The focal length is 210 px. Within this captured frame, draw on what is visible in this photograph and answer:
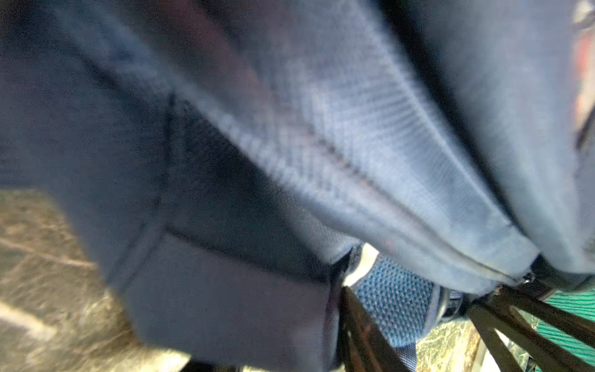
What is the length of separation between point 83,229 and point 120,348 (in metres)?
0.05

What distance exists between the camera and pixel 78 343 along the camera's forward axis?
7.4cm

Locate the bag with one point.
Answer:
[290,144]

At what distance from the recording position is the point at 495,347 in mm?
138

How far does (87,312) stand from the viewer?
73 mm

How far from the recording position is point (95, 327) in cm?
7.5

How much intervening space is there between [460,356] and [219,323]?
13.10 inches

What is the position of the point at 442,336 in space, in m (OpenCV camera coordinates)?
(0.160, 0.155, 0.222)

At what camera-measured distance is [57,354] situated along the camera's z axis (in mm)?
71

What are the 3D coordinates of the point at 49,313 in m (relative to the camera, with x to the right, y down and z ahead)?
(-0.080, 0.041, 0.069)

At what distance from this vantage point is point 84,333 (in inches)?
2.91

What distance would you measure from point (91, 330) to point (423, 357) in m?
0.27

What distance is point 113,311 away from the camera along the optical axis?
0.08m

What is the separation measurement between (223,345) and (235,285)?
16 mm

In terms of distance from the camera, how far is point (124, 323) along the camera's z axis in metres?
0.08
